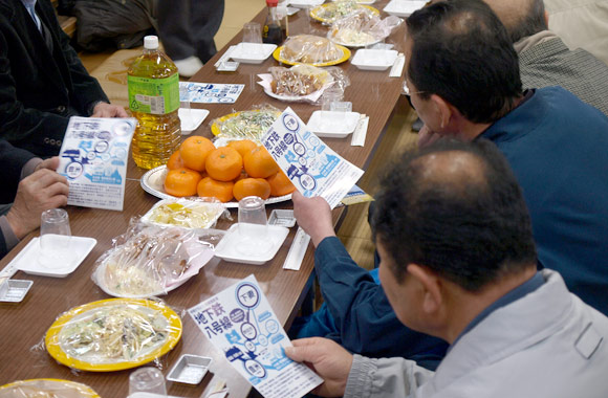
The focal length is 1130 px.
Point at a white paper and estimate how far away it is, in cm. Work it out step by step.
Location: (309, 159)
Edges: (270, 126), (345, 194)
Apparent size = √((345 - 270)² + (194 - 126)²) = 101 px
Actual size ≈ 20.6 cm
Depth = focal length · actual size / apparent size = 1130 · 20.6 / 101 = 230.5 cm
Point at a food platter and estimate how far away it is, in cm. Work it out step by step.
Location: (159, 192)
Edges: (140, 180), (290, 199)
Apparent size = √((290 - 140)² + (199 - 180)²) = 151 px
Actual size ≈ 32.2 cm
Depth = focal length · actual size / apparent size = 1130 · 32.2 / 151 = 241.0 cm
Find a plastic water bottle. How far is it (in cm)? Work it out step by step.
Location: (154, 106)
Edges: (152, 36), (155, 166)
Apparent size = √((155 - 152)² + (166 - 36)²) = 130 px
Actual size ≈ 28.7 cm
Depth = focal length · actual size / apparent size = 1130 · 28.7 / 130 = 249.5 cm
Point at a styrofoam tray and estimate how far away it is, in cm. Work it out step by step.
Location: (66, 263)
Edges: (11, 264), (94, 246)
Apparent size = √((94 - 11)² + (264 - 246)²) = 85 px
Actual size ≈ 16.2 cm
Depth = focal length · actual size / apparent size = 1130 · 16.2 / 85 = 215.4 cm
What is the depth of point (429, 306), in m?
1.669
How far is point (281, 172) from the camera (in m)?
2.353
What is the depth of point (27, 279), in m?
2.106
